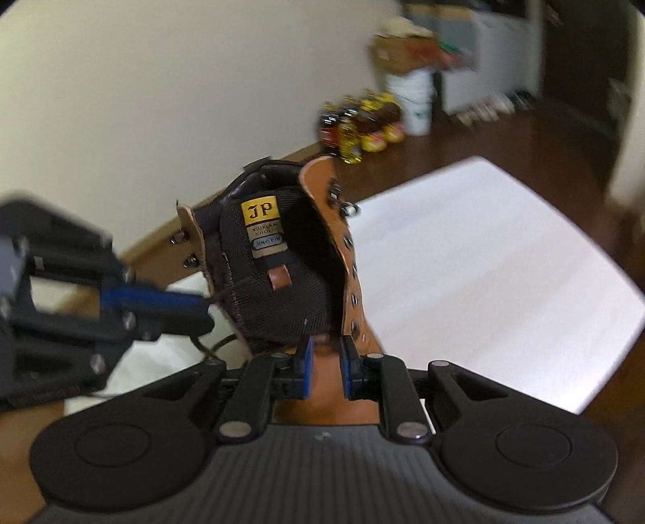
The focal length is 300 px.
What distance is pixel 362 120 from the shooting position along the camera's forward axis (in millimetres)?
1579

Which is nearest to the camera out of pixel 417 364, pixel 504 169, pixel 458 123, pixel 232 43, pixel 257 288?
pixel 257 288

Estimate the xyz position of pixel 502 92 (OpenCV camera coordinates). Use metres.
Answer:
(1.590, -1.648, 1.986)

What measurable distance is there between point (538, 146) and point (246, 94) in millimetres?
1960

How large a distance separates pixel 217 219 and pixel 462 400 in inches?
8.93

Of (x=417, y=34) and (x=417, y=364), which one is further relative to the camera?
(x=417, y=34)

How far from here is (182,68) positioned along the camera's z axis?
3.686 feet

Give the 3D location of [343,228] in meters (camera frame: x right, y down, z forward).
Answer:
(0.011, -0.031, 0.199)

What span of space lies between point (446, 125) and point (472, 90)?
1.355 ft

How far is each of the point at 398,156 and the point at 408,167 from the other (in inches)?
5.53

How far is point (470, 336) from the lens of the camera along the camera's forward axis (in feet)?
0.90

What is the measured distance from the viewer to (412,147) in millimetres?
1748

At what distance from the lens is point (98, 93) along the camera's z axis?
93.7 cm

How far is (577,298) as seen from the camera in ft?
0.84

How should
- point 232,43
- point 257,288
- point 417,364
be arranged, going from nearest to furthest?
point 257,288 < point 417,364 < point 232,43

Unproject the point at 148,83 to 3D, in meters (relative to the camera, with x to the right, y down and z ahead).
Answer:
(-0.885, -0.955, 1.071)

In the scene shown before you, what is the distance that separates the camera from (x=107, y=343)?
9.7 cm

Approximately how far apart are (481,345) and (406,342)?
3.06 inches

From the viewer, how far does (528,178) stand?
1391 mm

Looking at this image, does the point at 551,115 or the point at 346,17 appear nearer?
the point at 346,17

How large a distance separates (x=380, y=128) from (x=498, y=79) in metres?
1.40

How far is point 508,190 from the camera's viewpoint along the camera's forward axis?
15.61 inches
